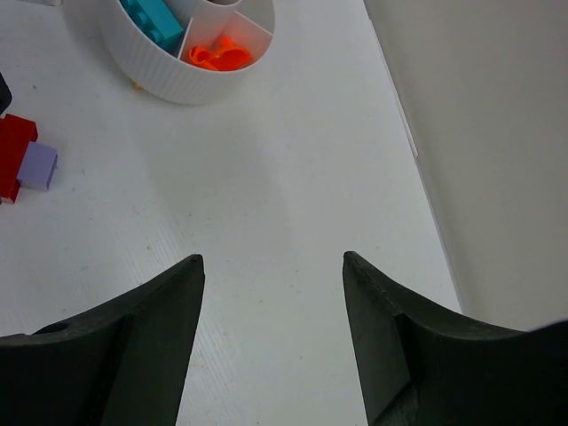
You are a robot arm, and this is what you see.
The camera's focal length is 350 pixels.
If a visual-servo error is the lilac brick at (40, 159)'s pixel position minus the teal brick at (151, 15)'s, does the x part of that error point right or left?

Left

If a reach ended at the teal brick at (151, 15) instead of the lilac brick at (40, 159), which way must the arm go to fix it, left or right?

Left

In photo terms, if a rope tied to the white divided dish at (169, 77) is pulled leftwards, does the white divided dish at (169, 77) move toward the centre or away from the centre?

Away from the centre

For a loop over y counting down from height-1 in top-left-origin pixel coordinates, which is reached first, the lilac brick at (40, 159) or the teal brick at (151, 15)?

The lilac brick

